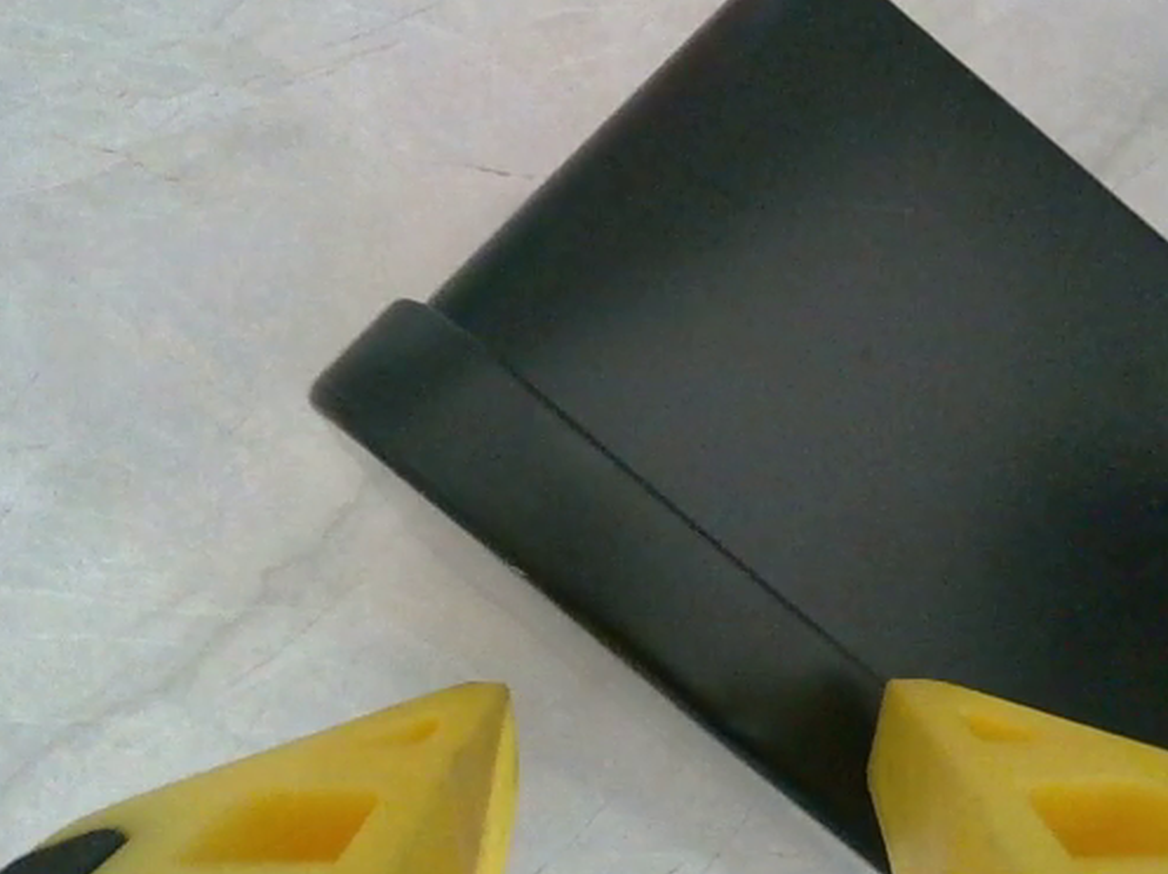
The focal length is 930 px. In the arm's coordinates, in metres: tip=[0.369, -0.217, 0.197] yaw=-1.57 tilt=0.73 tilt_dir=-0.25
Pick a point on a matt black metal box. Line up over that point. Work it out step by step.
Matt black metal box: pixel (896, 402)
Going straight down, the gripper lands at: (701, 730)
Offset right in the picture ≈ 0.023 m
Offset up in the picture ≈ 0.035 m
Picture right, in the arm's axes = (cos(yaw), sin(yaw)) = (cos(-1.57), sin(-1.57)) = (0.001, -1.000)
Picture up, in the arm's axes = (-sin(yaw), cos(yaw)) = (1.000, 0.001)
Move = offset right * picture right + offset up * picture up = 0.023 * (0.001, -1.000) + 0.035 * (1.000, 0.001) = (0.035, -0.023) m
New position = tip + move = (0.369, -0.217) + (0.035, -0.023) = (0.404, -0.240) m
Length of the move = sqrt(0.035^2 + (-0.023)^2) = 0.042 m
Lined up already (within 0.02 m)? 0.042 >= 0.02, so no
